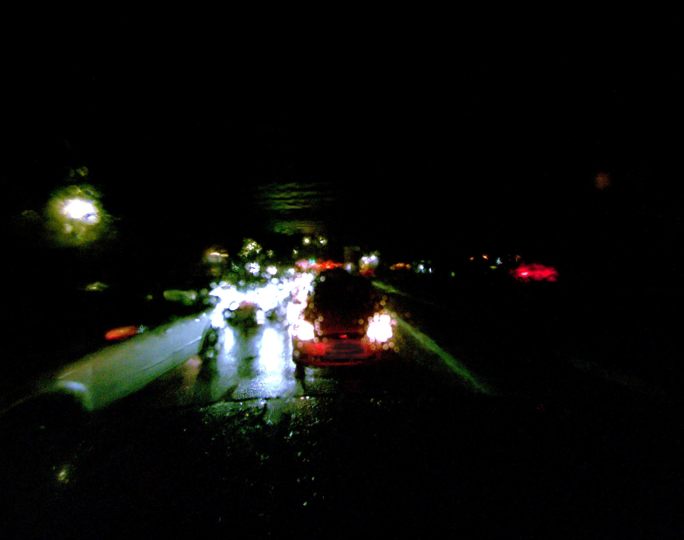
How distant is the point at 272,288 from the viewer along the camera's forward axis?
939cm

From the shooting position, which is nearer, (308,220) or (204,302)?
(204,302)

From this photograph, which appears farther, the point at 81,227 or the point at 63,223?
the point at 81,227

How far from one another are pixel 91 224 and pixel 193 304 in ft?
40.3

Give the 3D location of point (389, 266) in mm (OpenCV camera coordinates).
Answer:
(14400, -1763, 74109)

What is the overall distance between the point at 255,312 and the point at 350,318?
515cm

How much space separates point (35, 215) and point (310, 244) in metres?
70.9

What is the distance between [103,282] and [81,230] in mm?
2629

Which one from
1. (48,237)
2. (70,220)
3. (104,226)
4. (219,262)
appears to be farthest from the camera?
(219,262)

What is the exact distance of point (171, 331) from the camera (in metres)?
3.41

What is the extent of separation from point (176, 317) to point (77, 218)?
12.2 m

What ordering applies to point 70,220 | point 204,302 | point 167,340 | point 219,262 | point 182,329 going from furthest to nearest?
1. point 219,262
2. point 70,220
3. point 204,302
4. point 182,329
5. point 167,340

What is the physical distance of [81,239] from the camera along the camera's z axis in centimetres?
1106

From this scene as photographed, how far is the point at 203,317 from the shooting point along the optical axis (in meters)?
4.28

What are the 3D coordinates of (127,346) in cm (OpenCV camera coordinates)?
(-224, 77, 249)

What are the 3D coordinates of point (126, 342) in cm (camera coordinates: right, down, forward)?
(-229, 74, 254)

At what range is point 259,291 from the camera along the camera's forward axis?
814 cm

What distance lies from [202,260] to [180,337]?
20.1 metres

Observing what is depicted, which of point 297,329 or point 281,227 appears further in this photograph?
point 281,227

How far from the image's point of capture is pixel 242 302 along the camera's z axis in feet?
26.7

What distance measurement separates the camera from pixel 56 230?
395 inches

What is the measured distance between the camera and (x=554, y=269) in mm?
3178

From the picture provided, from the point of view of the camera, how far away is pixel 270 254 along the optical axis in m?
74.6
